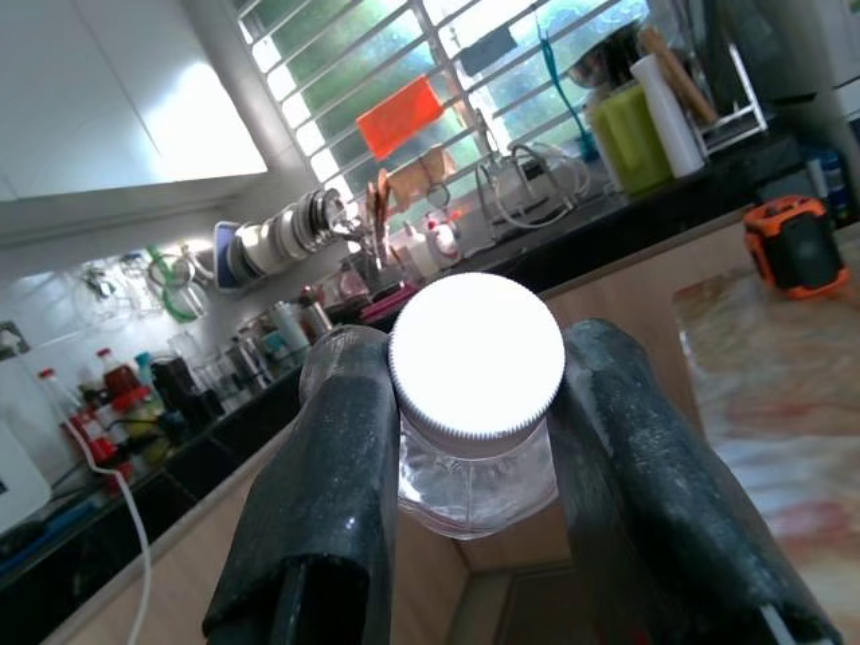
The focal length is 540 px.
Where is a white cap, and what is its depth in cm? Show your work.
Pixel: (476, 348)
Edge pixels: (423, 436), (522, 288)
Size in pixels = √((522 − 423)² + (436 − 288)²) = 178 px
Physical size ≈ 3.0 cm
Distance from the camera = focal length × physical size ÷ size in pixels = 540 × 3.0 ÷ 178 = 9.1 cm
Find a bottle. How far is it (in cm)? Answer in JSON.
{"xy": [476, 393], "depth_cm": 8.3}
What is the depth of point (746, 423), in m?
0.40
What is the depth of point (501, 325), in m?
0.09
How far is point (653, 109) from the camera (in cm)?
99.7
